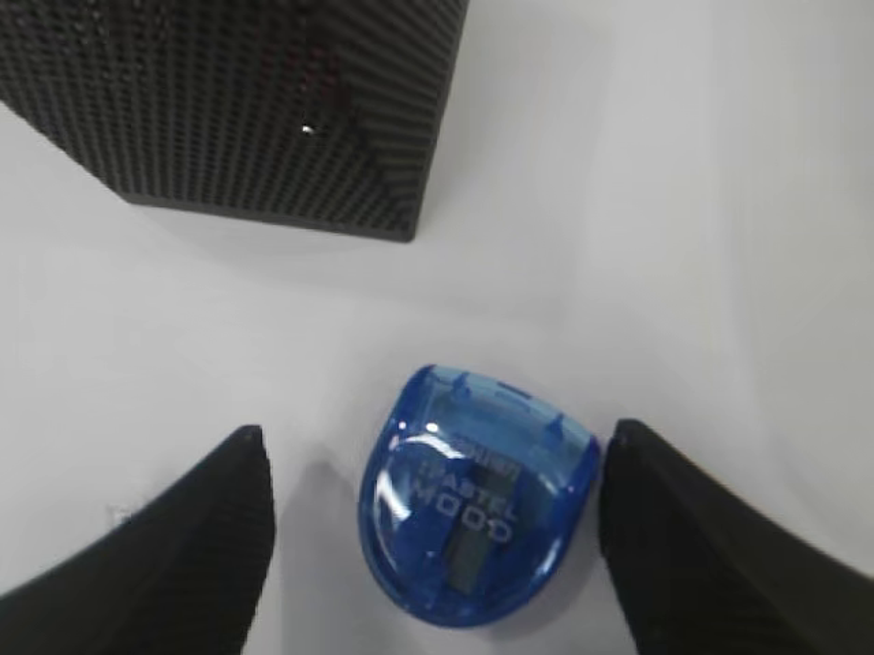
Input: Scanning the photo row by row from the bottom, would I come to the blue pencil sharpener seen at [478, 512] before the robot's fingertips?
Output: yes
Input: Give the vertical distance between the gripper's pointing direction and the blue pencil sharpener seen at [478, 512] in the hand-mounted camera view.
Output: down by 0.005 meters
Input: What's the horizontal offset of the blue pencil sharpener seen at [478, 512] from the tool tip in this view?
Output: right by 0.007 meters
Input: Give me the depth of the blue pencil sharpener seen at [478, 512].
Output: 0.111 meters
